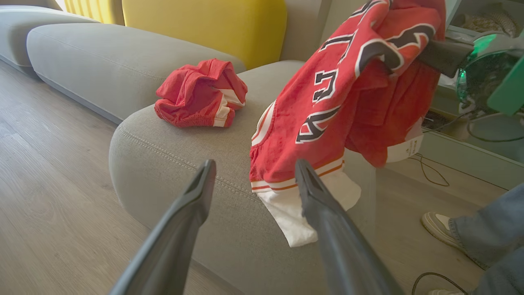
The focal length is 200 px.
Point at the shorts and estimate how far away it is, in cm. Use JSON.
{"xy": [201, 94], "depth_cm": 37.5}
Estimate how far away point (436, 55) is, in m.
0.156
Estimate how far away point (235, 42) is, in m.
1.099
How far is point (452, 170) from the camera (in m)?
1.181
